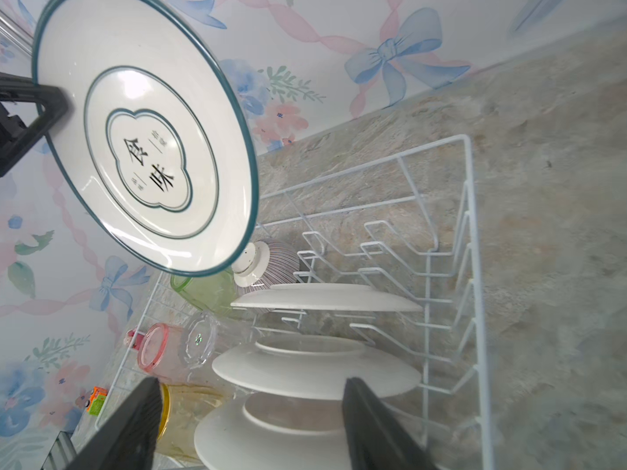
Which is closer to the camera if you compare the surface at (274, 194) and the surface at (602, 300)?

Of the surface at (274, 194) and the surface at (602, 300), the camera is closer to the surface at (602, 300).

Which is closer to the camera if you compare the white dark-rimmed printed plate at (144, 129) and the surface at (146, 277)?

Of the white dark-rimmed printed plate at (144, 129) and the surface at (146, 277), the camera is closer to the white dark-rimmed printed plate at (144, 129).

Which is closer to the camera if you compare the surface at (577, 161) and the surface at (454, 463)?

Of the surface at (577, 161) and the surface at (454, 463), the camera is closer to the surface at (454, 463).

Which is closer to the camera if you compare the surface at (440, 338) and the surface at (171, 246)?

Of the surface at (440, 338) and the surface at (171, 246), the camera is closer to the surface at (171, 246).

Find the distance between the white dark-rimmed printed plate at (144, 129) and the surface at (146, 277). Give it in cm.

The straight-line distance between the white dark-rimmed printed plate at (144, 129) and the surface at (146, 277) is 77.3 centimetres.

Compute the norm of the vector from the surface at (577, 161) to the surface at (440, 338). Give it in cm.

The surface at (577, 161) and the surface at (440, 338) are 20.5 centimetres apart.

